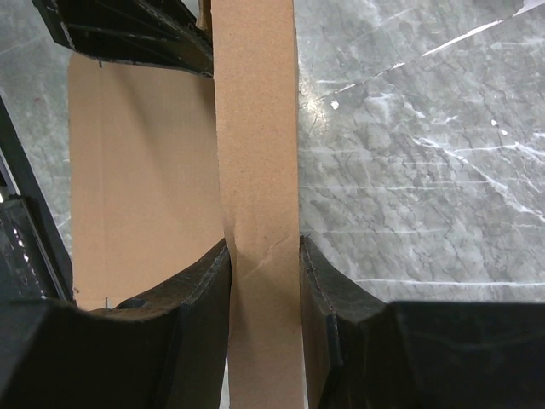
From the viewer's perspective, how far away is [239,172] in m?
0.122

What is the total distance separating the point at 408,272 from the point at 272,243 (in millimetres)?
178

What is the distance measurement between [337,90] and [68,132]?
225 mm

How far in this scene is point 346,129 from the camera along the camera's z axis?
262mm

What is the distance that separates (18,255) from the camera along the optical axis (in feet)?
0.940

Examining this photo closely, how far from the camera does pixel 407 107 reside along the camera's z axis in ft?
0.844

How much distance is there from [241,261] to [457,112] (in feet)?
0.719

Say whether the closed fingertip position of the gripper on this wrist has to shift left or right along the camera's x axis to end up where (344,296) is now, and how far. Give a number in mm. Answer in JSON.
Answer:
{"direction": "right", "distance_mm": 21}

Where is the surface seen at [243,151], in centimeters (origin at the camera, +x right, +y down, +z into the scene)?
(-1.3, -1.9, 12.2)

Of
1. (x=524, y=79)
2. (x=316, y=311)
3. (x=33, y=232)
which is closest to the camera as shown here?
(x=316, y=311)

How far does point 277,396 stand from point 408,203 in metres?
0.182

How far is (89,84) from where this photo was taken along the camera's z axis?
0.896ft

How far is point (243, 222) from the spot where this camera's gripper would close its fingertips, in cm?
2.9

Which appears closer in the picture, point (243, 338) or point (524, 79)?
point (243, 338)

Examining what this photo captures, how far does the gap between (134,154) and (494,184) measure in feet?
0.935

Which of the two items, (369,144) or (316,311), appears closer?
(316,311)

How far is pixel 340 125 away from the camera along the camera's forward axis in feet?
0.859

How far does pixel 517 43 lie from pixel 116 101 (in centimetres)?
31.4

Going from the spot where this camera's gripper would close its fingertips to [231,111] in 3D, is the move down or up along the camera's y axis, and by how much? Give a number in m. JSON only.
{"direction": "up", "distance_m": 0.051}

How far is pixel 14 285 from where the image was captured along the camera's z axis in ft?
0.944

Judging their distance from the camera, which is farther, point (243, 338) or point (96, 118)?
point (96, 118)

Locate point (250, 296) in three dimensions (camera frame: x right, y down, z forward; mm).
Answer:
(-11, 36, 126)

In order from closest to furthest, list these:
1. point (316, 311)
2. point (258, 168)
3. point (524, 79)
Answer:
point (316, 311) → point (258, 168) → point (524, 79)

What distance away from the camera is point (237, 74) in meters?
0.120

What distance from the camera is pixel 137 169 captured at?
27.3cm

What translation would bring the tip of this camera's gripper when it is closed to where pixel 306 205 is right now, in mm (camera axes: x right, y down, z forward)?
(28, -16, 118)

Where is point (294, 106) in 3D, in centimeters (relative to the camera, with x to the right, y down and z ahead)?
(0.6, -3.6, 12.4)
